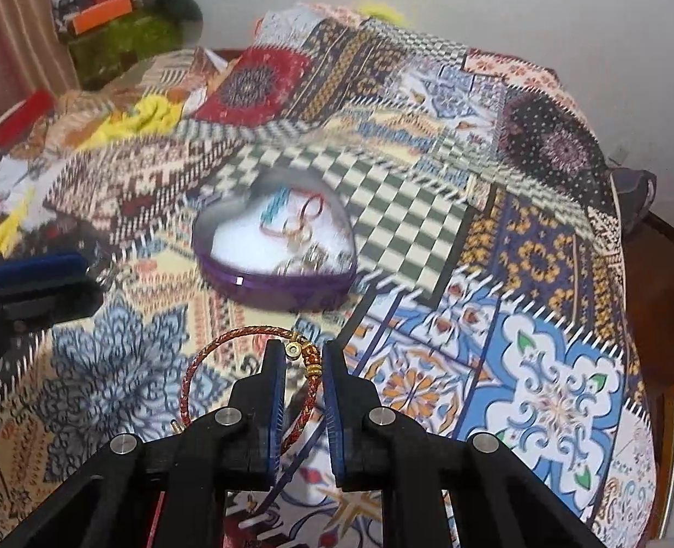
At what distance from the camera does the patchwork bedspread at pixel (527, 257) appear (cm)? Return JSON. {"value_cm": 24.9}
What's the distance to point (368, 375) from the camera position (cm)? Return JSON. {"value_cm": 18.1}
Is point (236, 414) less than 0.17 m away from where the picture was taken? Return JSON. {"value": true}
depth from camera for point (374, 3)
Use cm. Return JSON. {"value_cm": 103.8}
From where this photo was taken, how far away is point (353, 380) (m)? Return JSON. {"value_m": 0.098}
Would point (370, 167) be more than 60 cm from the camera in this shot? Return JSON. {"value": false}
